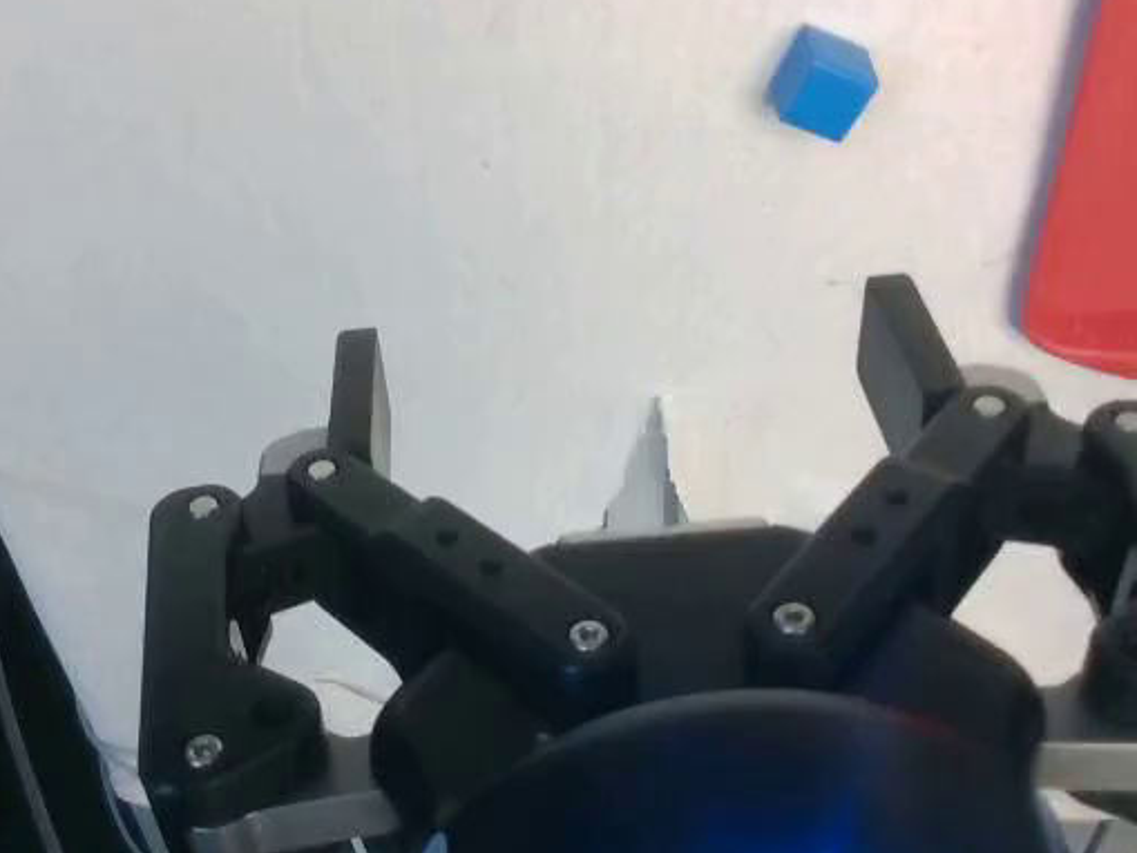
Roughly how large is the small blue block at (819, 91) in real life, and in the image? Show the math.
True size ~ 3.7 cm
Edge pixels: (801, 125), (847, 41)
Apparent size = sqrt((847 - 801)**2 + (125 - 41)**2) = 96 px
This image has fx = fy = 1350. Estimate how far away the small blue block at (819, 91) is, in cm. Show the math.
Depth = focal length * true size / apparent size = 1350 * 3.7 / 96 = 52.0 cm
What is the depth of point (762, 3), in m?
0.543
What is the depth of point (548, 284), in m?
0.645
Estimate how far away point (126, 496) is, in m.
0.763
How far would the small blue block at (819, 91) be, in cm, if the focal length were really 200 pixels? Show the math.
Depth = focal length * true size / apparent size = 200 * 3.7 / 96 = 7.7 cm
